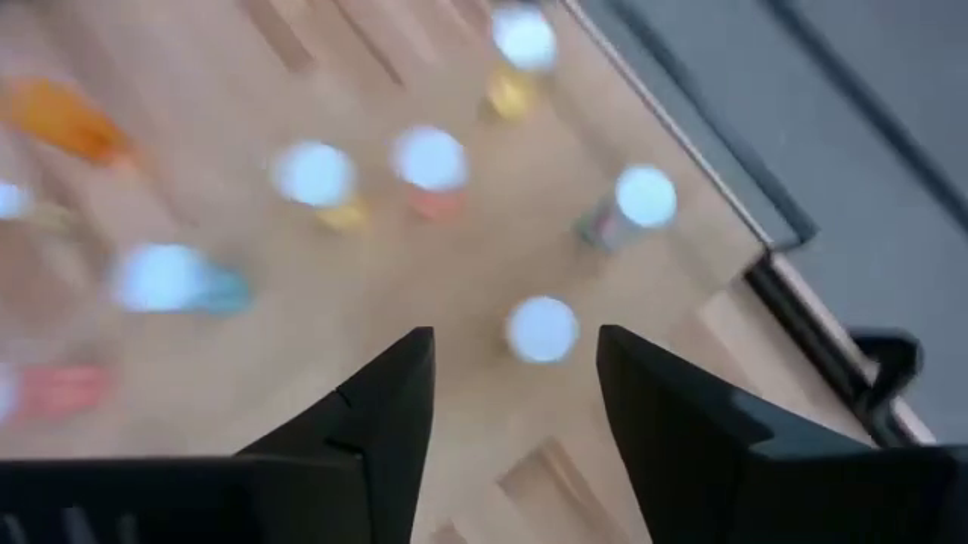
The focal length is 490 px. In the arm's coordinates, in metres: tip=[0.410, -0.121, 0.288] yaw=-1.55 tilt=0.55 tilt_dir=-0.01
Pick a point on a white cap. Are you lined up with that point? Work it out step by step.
White cap: pixel (542, 324)
Going straight down, the gripper lands at: (496, 358)
Gap right in the image ≈ 0.016 m
Gap up in the image ≈ 0.014 m
Image right, in the arm's axes = (cos(yaw), sin(yaw)) = (cos(-1.55), sin(-1.55)) = (0.021, -1.000)
Image up, in the arm's axes = (-sin(yaw), cos(yaw)) = (1.000, 0.021)
Move = gap right × image right + gap up × image up = 0.016 × (0.021, -1.000) + 0.014 × (1.000, 0.021) = (0.014, -0.016) m
Goal = tip + move = (0.410, -0.121) + (0.014, -0.016) = (0.424, -0.137) m
Length of the move = √(0.014² + (-0.016)²) = 0.021 m
Lined up (within 0.02 m)? 0.021 ≥ 0.02, so no
